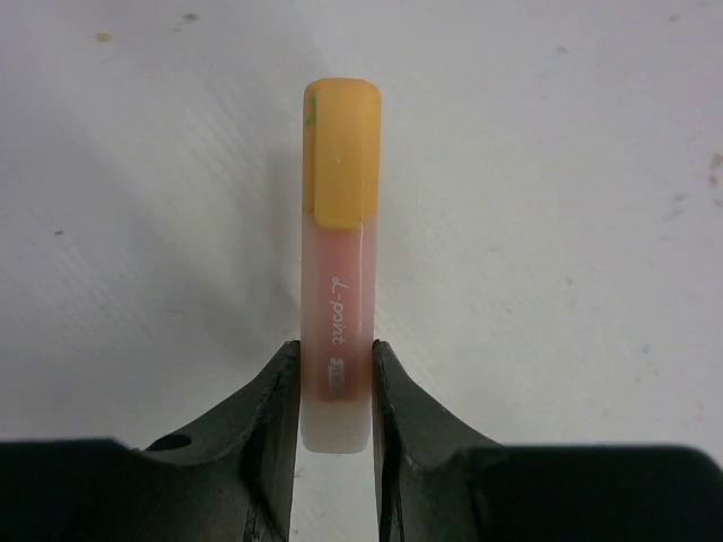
What's the range from the camera to the yellow cap at column 341, row 153? 5.0 in
Find the distance between the pale pink marker at column 336, row 322 and the camera. 5.3 in
Distance between the spot at pixel column 547, row 164 and the pale pink marker at column 336, row 322 please 6.5 in
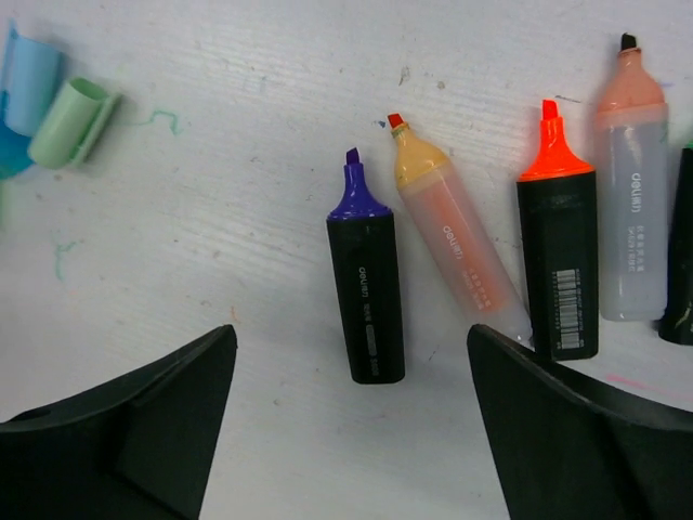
What's the range from the camera to the mint cap at column 72, row 121? 6.9 in
Find the distance between the spot at pixel column 246, row 441 and the camera. 8.4 in
Distance between the spot at pixel column 612, row 202 and the spot at pixel column 246, row 441 please 7.6 in
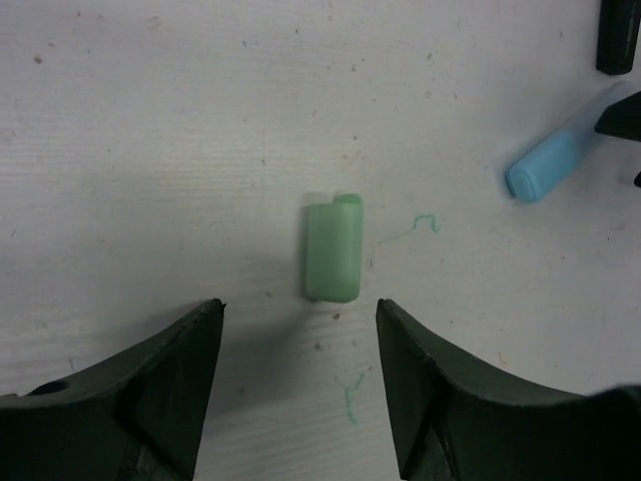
What's the range from the camera to the loose mint cap at column 333, row 251? 6.2 in
Find the distance between the spot at pixel column 363, row 397 and the camera. 7.2 in
Distance between the loose mint cap at column 333, row 251 and the spot at pixel column 19, row 318 please 4.3 in
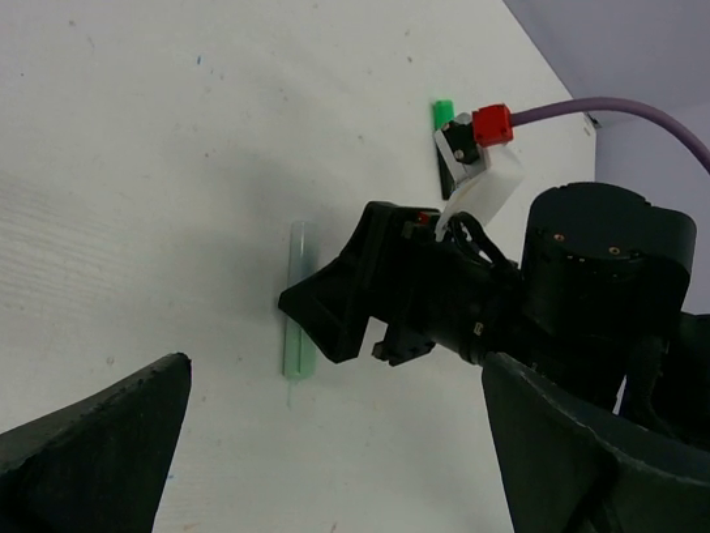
What's the range from the camera to the marker at column 299, row 355? 14.8 in
Find the distance between the spot at pixel column 567, row 93 and the camera. 32.3 in
Distance between the spot at pixel column 500, row 521 and the marker at column 299, row 355 please 14.9 in
